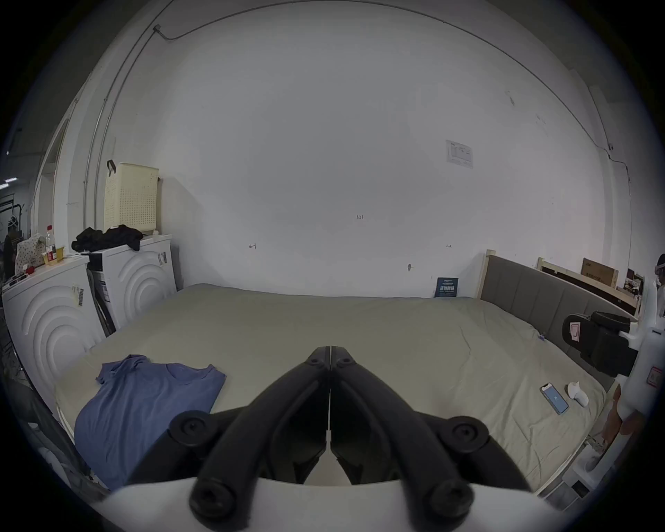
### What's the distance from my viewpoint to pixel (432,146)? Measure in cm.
around 97.4 cm

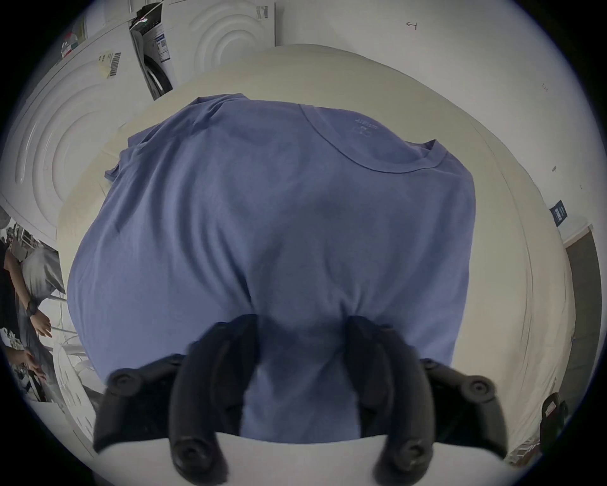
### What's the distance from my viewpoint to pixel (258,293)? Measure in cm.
around 11.1 cm

